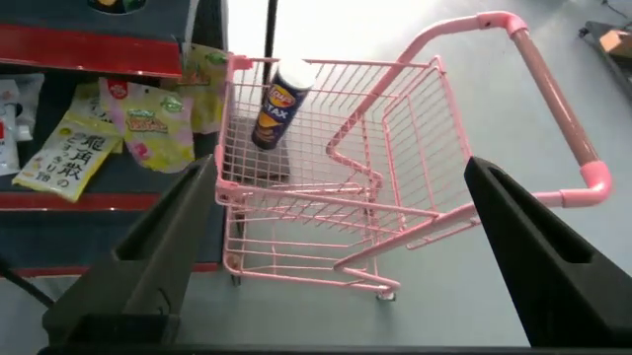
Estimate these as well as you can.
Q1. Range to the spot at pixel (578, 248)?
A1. 8 cm

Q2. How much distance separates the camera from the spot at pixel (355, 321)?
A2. 118 cm

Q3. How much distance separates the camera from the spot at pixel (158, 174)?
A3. 72 cm

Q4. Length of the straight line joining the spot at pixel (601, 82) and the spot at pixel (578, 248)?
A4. 306 cm

